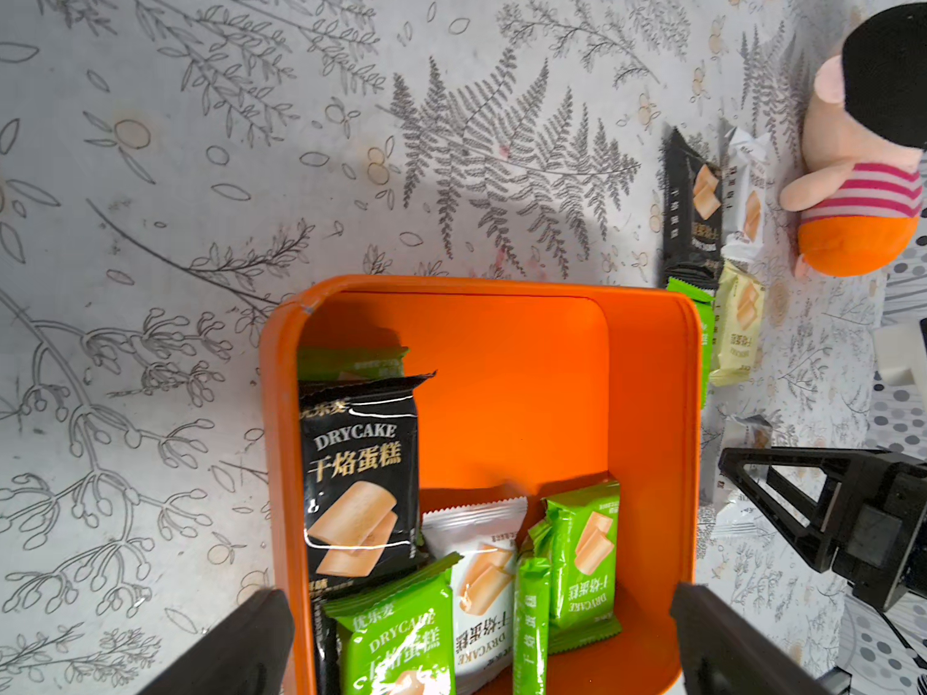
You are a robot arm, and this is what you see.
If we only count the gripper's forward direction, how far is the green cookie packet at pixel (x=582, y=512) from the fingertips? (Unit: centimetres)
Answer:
10.6 cm
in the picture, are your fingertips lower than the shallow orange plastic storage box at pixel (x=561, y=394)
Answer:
yes
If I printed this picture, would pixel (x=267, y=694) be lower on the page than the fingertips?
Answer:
yes
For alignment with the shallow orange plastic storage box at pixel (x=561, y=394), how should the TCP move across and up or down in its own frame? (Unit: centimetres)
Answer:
right by 5.1 cm, down by 2.9 cm
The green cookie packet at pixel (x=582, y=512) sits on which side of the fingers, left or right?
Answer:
right
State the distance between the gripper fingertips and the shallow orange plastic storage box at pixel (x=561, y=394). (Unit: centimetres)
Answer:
15.2 cm
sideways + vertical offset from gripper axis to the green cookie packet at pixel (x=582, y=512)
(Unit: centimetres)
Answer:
right by 6.0 cm, down by 7.8 cm
